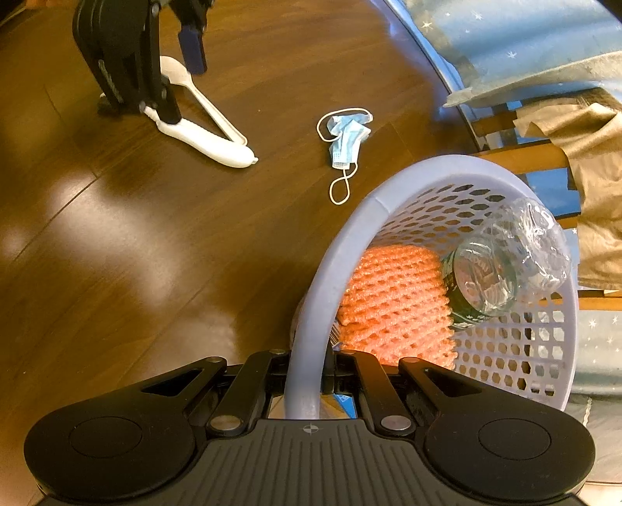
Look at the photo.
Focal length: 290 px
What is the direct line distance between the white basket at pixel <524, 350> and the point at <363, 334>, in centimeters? 15 cm
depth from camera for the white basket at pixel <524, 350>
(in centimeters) 18 cm
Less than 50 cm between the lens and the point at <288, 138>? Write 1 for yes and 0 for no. 1
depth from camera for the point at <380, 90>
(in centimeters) 43 cm
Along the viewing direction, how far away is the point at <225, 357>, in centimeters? 26 cm
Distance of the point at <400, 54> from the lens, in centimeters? 50 cm
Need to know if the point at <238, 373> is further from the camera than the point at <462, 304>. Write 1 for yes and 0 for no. 0
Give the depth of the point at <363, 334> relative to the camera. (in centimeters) 15 cm
